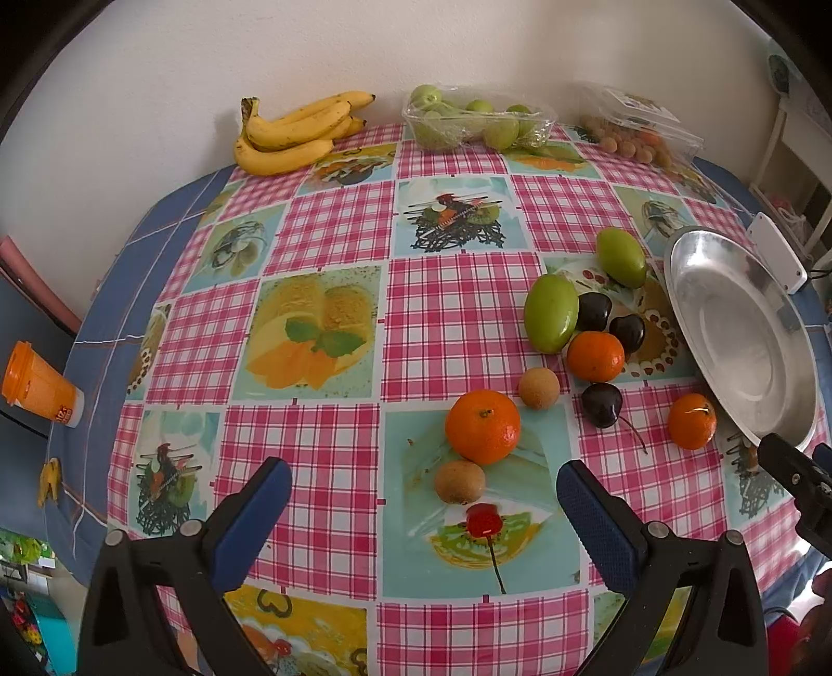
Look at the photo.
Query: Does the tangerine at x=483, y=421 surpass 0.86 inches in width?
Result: Yes
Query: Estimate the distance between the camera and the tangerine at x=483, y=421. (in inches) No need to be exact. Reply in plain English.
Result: The camera is 6 inches from the tangerine at x=483, y=421.
